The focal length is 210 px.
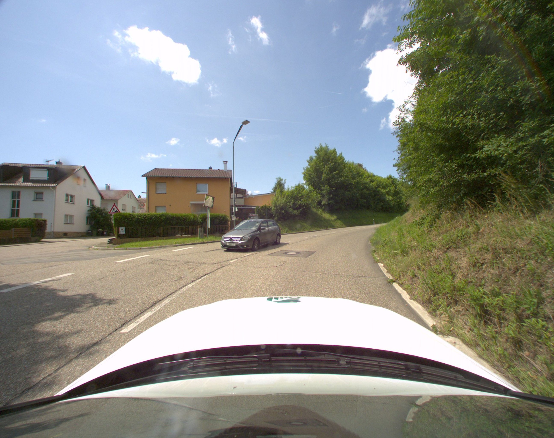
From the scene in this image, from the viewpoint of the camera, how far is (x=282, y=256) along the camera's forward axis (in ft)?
26.4

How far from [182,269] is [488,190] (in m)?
7.99

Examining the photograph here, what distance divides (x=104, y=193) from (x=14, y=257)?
1606 inches

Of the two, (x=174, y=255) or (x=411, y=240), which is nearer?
(x=411, y=240)

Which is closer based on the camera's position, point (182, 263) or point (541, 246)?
point (541, 246)

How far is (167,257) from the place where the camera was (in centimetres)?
831

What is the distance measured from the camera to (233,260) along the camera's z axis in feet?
24.4

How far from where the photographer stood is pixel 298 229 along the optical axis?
964 inches

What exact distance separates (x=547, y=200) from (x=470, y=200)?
1.90 meters

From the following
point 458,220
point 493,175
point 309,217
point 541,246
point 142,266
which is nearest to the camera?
point 541,246

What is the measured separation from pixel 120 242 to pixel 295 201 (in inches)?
762

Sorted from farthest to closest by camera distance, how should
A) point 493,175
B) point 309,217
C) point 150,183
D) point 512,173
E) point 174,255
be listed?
point 309,217
point 150,183
point 174,255
point 493,175
point 512,173

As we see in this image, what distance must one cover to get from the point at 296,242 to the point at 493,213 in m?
9.95

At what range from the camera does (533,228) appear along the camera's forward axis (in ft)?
8.07

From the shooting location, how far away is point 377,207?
51366 mm

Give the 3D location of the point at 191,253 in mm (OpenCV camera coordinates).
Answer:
(-4012, 1579, 9272)

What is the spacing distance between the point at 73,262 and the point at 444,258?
11222mm

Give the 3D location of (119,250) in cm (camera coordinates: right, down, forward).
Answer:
(-874, 174, 1121)

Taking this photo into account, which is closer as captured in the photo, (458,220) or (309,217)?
(458,220)

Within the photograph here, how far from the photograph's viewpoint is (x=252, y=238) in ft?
32.9

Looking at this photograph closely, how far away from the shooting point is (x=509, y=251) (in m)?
2.66

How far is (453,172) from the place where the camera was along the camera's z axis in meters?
5.26

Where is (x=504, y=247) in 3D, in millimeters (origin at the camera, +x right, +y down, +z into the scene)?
(2935, 388, 2715)
